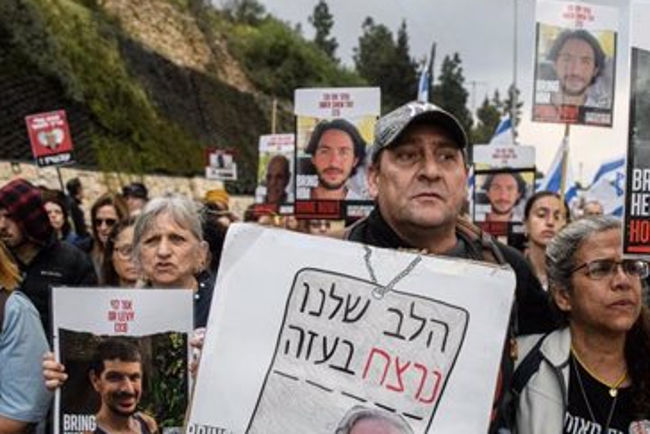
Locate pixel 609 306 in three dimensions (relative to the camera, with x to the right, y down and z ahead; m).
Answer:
(0.84, 0.26, 2.20)

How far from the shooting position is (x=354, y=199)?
639 centimetres

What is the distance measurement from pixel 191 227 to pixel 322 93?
12.2 ft

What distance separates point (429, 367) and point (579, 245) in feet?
2.68

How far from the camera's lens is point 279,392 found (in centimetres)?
179

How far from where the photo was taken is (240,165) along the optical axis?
32176mm

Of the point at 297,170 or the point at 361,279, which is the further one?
the point at 297,170

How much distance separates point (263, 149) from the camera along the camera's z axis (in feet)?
33.1

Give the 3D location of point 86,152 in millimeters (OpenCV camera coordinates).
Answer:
(-6385, -1710, 21969)

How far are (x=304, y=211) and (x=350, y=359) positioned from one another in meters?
4.67

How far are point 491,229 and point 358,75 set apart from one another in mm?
52863

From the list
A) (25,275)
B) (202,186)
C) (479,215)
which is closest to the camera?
(25,275)

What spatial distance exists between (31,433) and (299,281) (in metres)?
1.79

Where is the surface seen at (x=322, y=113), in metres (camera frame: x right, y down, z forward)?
(-0.01, -0.89, 6.79)

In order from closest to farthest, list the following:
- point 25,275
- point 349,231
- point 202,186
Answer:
point 349,231 → point 25,275 → point 202,186

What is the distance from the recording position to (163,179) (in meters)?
25.3

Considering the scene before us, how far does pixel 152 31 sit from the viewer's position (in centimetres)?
3185

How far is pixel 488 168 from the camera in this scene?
8798mm

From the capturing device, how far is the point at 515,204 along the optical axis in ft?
27.6

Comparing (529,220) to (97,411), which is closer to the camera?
(97,411)

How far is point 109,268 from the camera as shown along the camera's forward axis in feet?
15.1

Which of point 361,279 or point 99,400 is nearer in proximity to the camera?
point 361,279

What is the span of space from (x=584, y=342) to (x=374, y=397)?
2.81ft
